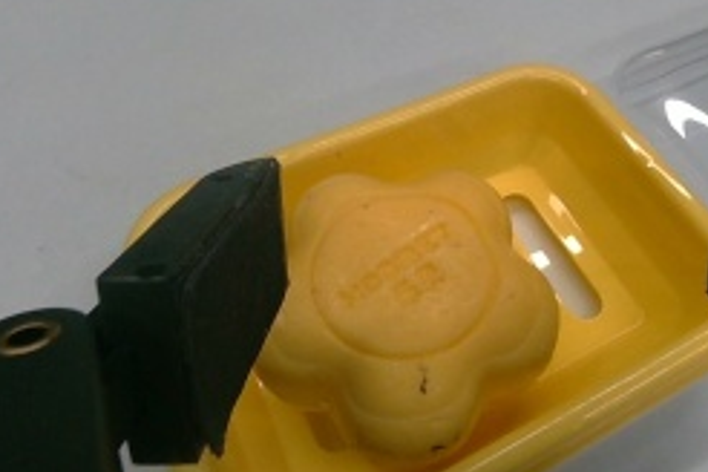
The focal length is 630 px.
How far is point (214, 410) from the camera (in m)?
0.070
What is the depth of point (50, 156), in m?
0.197
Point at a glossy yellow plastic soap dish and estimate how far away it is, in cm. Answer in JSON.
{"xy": [631, 214], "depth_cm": 16.7}
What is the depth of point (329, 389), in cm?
11.8
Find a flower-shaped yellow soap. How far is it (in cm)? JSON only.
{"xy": [410, 306], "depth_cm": 12.3}
